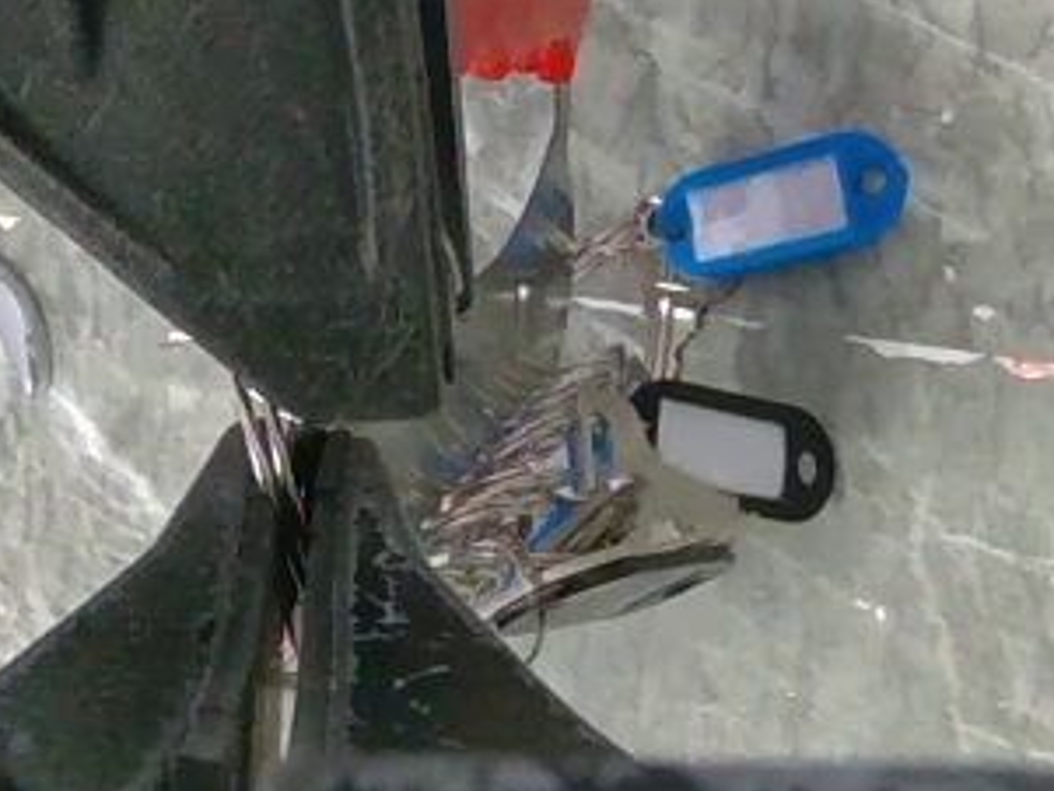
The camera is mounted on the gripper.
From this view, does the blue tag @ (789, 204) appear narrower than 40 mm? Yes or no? yes
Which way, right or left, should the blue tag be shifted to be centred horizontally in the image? left
